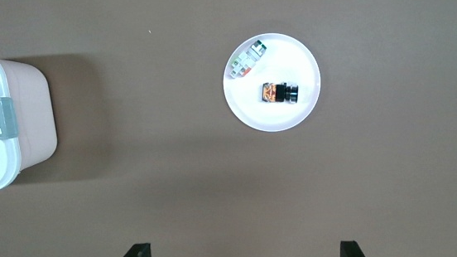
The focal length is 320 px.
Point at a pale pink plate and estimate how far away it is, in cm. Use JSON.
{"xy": [266, 119], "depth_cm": 63.2}
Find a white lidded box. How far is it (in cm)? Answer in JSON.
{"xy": [25, 123], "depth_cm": 55.0}
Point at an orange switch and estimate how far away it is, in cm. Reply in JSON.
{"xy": [280, 93], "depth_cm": 60.7}
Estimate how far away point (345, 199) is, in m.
0.651
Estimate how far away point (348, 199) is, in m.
0.650
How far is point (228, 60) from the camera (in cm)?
60.1
